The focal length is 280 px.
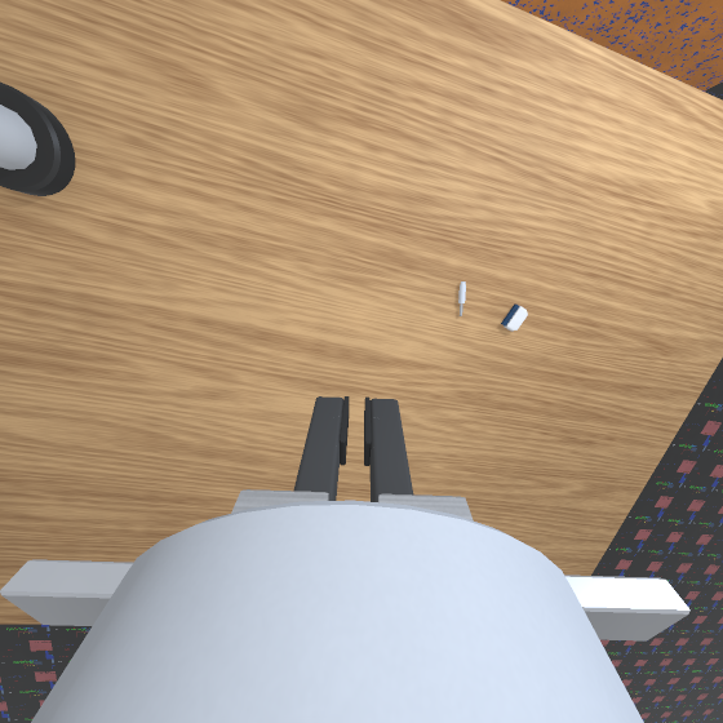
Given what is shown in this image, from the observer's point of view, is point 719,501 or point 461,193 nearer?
point 461,193

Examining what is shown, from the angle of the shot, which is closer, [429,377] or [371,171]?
[371,171]

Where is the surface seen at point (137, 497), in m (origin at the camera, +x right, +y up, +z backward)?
(-0.340, -0.207, -0.418)

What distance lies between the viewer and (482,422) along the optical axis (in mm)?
449

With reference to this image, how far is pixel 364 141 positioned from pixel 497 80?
0.165 meters

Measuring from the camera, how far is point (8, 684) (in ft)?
4.630

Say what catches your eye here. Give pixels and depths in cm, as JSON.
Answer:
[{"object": "plug", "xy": [461, 296], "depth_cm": 37.4}]

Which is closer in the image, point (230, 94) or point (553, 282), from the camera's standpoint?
point (230, 94)

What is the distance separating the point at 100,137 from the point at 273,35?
207 mm

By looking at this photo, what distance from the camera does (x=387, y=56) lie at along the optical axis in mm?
294

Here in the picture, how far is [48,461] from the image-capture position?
385 millimetres

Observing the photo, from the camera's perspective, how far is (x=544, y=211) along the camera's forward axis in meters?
0.361

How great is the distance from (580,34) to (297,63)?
1.968 ft

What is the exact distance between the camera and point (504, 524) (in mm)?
526

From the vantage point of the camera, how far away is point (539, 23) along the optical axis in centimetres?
30.1

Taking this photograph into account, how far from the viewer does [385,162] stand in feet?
1.060

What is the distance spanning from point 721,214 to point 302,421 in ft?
2.191

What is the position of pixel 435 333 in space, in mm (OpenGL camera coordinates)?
(106, 40, -394)
